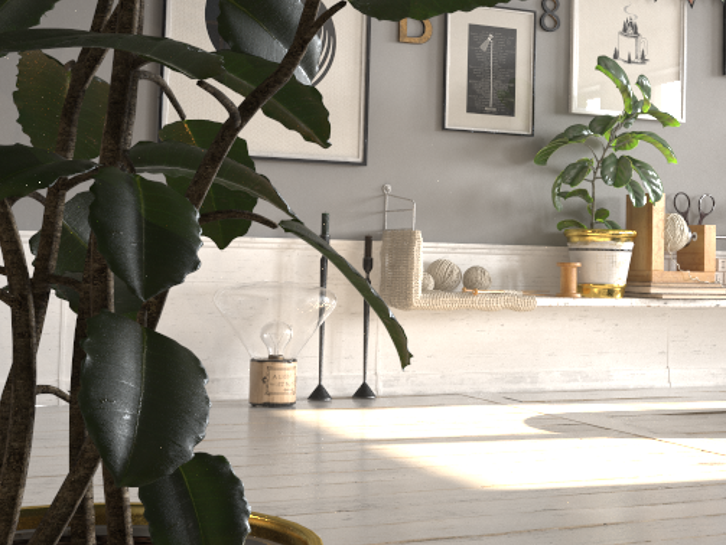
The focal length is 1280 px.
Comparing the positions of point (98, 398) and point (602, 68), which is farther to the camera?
point (602, 68)

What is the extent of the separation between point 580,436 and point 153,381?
10.4 ft

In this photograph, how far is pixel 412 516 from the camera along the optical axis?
2.63 metres

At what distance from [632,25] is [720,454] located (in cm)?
247

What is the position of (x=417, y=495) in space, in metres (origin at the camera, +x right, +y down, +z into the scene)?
(0.12, 0.49, 2.87)

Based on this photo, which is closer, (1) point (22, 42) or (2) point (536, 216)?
(1) point (22, 42)

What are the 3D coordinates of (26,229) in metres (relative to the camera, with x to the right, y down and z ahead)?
(-1.15, -0.15, 4.53)

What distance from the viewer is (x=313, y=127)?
1.03m

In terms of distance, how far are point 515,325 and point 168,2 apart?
1886 millimetres

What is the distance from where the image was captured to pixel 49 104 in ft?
4.08

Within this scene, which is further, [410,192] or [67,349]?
[410,192]

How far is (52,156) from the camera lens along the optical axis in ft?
3.02

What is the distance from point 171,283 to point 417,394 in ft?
13.8

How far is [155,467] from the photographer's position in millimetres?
790

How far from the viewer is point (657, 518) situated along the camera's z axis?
8.58 ft

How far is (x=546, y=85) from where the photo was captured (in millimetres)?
5278

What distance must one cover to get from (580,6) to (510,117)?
598mm

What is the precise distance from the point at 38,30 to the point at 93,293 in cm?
24

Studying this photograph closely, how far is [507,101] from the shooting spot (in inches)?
204

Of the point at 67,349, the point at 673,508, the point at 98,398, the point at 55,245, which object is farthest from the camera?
the point at 67,349

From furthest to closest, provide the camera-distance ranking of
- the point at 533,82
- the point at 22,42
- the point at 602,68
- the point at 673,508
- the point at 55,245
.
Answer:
the point at 533,82 → the point at 602,68 → the point at 673,508 → the point at 55,245 → the point at 22,42

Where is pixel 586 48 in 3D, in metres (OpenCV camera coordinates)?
(0.95, -0.95, 5.32)

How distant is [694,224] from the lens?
557 cm
